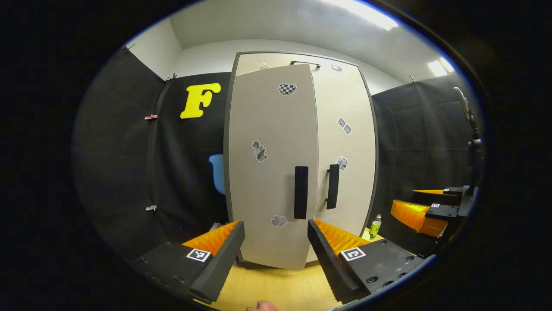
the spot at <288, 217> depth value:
14in
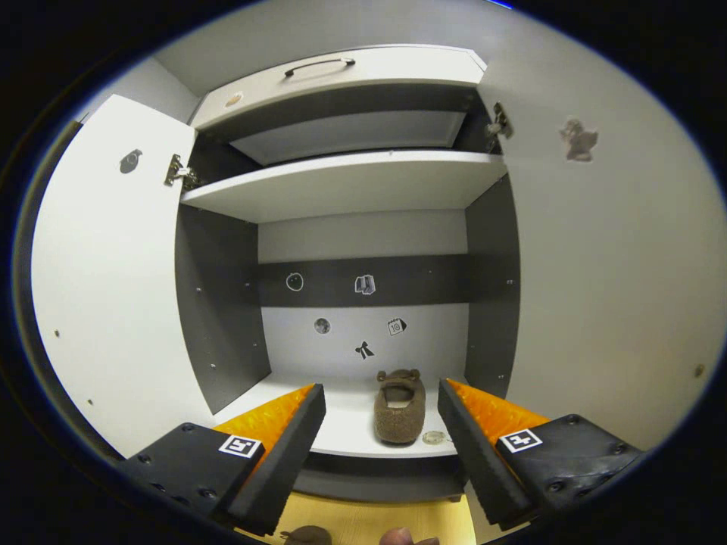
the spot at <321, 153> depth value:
20in
